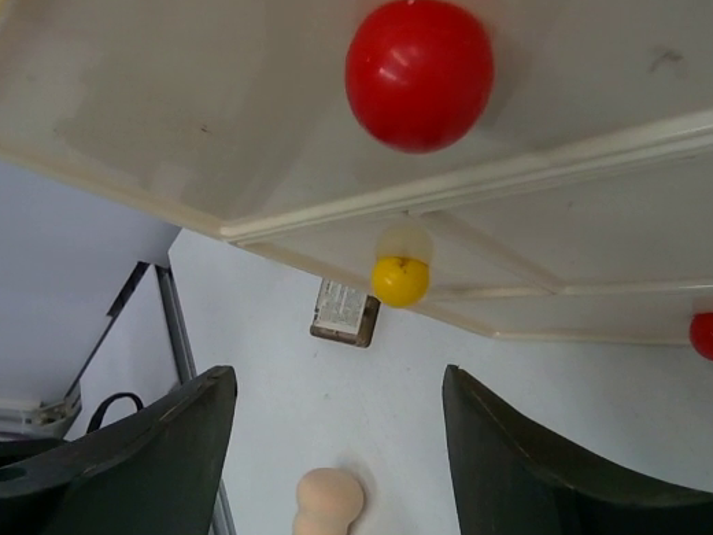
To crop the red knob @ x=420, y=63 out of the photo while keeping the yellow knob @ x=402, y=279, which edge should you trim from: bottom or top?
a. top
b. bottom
a
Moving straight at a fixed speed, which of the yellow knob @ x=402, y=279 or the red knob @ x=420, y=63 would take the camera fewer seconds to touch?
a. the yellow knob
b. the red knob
b
